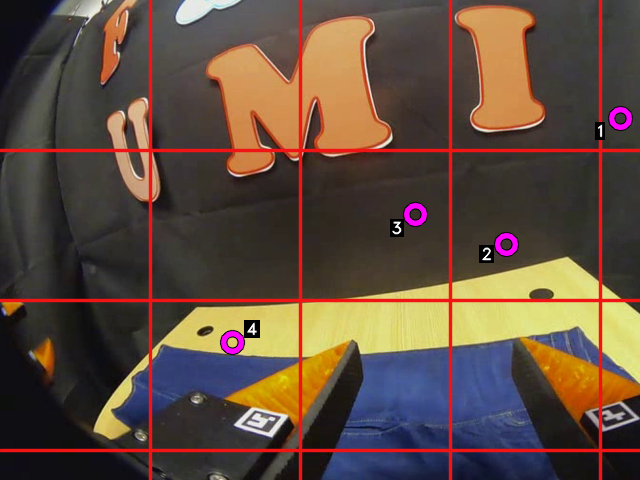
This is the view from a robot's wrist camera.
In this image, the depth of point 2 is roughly 0.55 m.
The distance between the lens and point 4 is 0.67 m.
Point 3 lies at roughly 0.57 m from the camera.
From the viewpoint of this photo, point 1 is 0.34 m away.
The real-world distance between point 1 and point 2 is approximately 0.41 m.
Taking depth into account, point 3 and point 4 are 0.53 m apart.
